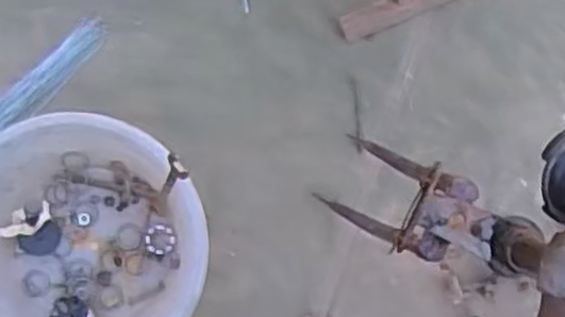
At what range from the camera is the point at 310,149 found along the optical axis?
3.592 feet

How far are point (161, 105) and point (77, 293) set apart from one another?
0.278 meters

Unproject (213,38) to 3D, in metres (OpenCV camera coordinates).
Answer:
(-0.094, -0.163, 1.103)

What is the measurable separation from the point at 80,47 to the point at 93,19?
0.136 feet

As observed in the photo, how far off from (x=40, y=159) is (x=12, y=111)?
0.242 feet

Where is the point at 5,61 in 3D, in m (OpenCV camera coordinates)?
(-0.378, -0.133, 1.119)

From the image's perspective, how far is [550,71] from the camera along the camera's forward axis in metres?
1.086

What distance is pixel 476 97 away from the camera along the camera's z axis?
1092 mm

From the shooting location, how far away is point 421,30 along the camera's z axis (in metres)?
1.065

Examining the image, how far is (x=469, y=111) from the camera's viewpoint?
1.095m

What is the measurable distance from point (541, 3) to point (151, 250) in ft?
2.054

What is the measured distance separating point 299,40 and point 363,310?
37.9 centimetres

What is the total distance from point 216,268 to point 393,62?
36.9cm

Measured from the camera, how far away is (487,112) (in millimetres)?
1096

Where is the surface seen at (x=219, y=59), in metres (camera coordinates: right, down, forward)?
(-0.085, -0.136, 1.105)

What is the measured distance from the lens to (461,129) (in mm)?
1099

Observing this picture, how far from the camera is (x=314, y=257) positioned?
1.096 metres

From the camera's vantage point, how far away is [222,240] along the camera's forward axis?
1104 millimetres
